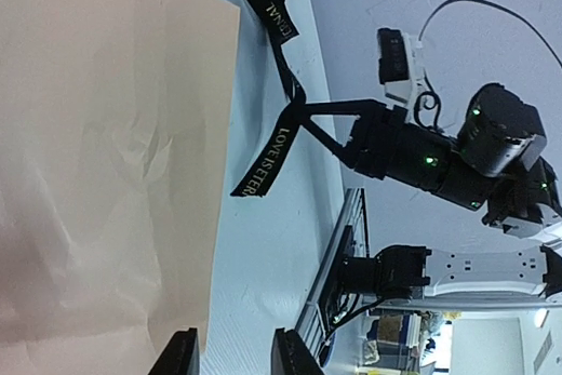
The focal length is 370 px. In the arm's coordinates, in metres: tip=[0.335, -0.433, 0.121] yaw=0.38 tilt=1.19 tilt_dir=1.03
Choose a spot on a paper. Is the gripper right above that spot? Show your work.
Paper: at (53, 315)
Going straight down, the gripper lands at: (107, 312)
Error right in the image ≈ -0.021 m
Error up in the image ≈ 0.002 m
Image right, in the arm's axes = (cos(yaw), sin(yaw)) = (cos(0.38), sin(0.38)) = (0.929, 0.371)
Image up, in the arm's axes = (-sin(yaw), cos(yaw)) = (-0.371, 0.929)
Move = error right × image right + error up × image up = -0.021 × (0.929, 0.371) + 0.002 × (-0.371, 0.929) = (-0.020, -0.006) m
New position = tip + move = (0.335, -0.433) + (-0.020, -0.006) = (0.315, -0.439) m
Length of the move = √((-0.020)² + (-0.006)²) = 0.021 m
Lined up (within 0.02 m)? 0.021 ≥ 0.02, so no
